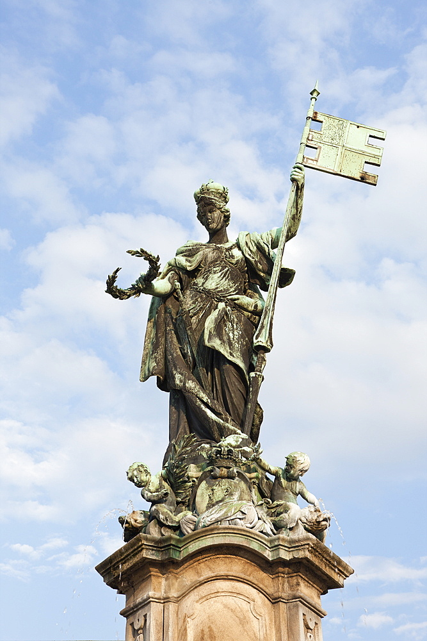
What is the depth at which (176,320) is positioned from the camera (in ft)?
43.8

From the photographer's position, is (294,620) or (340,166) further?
(340,166)

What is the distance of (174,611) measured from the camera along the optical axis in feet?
34.2

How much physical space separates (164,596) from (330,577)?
183cm

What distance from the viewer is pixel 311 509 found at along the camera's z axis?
36.5 ft

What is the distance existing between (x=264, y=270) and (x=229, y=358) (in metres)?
1.58

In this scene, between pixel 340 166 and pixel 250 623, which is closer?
pixel 250 623

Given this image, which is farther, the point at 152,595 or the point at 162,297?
the point at 162,297

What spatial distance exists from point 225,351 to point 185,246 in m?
1.93

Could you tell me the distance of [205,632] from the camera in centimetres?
1025

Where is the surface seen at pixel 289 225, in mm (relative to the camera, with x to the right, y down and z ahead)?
(1029, -1275, 13555)

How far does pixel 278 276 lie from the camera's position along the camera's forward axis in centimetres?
1309

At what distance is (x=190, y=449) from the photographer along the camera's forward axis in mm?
12188

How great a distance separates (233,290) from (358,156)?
254cm

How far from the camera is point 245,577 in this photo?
10.5 metres

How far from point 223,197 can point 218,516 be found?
5027 millimetres

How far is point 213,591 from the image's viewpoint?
34.3 feet

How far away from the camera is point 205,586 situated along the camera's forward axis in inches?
413

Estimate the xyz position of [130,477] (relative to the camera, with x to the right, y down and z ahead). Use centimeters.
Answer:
(-97, 184, 1175)

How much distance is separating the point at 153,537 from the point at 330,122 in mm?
6392

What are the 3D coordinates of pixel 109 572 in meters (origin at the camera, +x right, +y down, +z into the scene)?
(-1.15, 2.79, 11.11)
